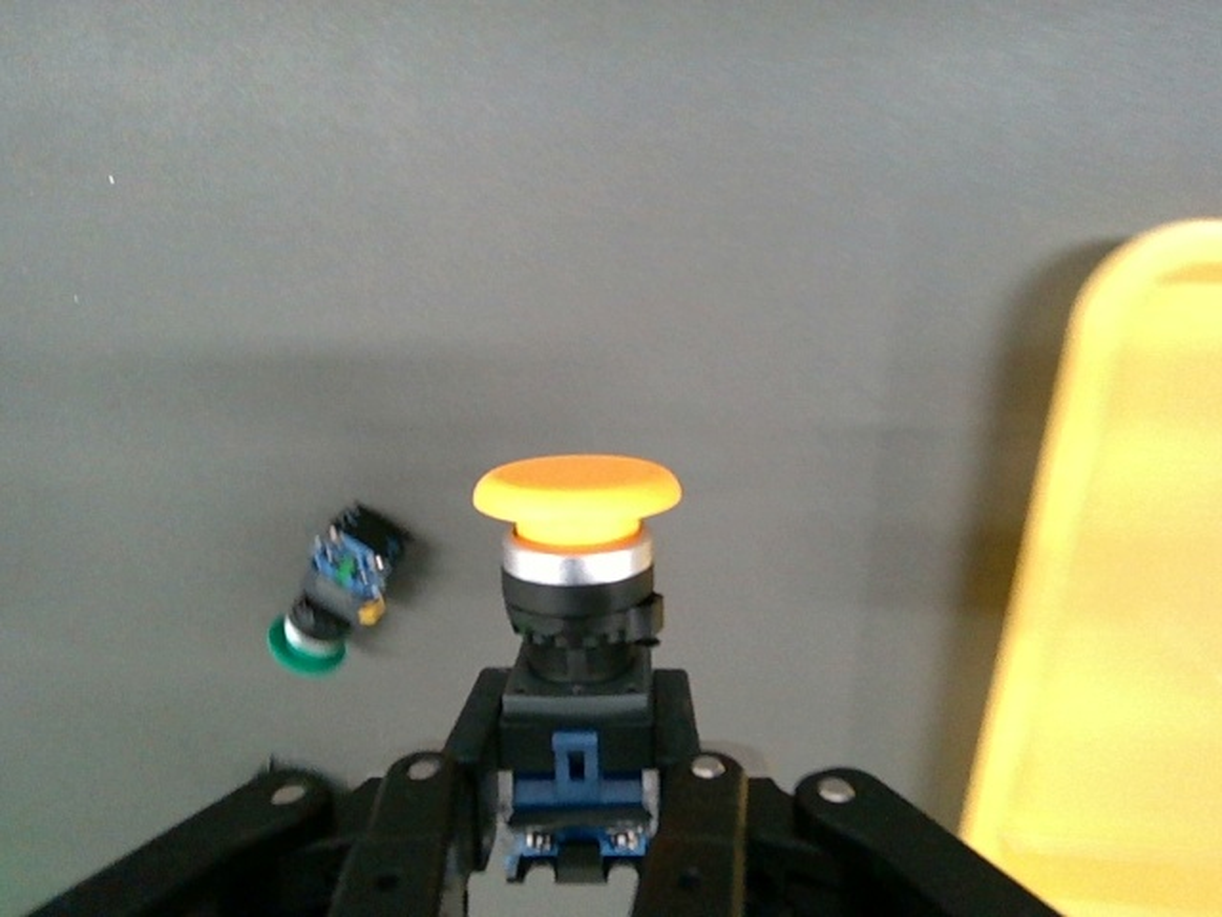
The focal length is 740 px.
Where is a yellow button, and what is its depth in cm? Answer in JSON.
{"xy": [562, 501], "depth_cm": 13.1}
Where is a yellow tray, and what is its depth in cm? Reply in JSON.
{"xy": [1096, 778], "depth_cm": 36.4}
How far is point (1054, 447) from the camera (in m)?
0.28
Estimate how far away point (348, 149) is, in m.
0.30
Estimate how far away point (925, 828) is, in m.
0.10
